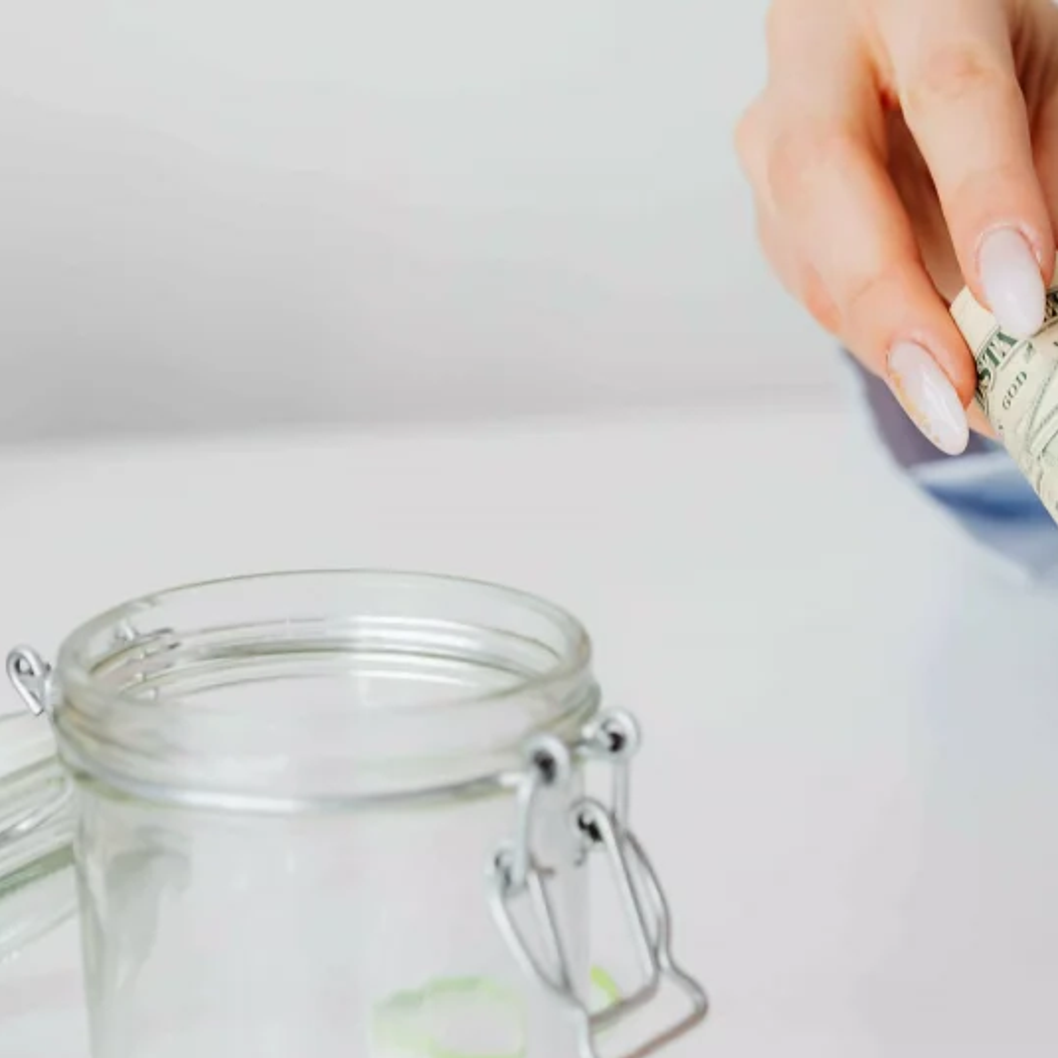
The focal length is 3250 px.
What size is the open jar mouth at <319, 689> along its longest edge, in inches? 3.7 inches
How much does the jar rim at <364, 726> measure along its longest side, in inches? 3.4 inches
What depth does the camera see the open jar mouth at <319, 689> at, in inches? 23.4 inches
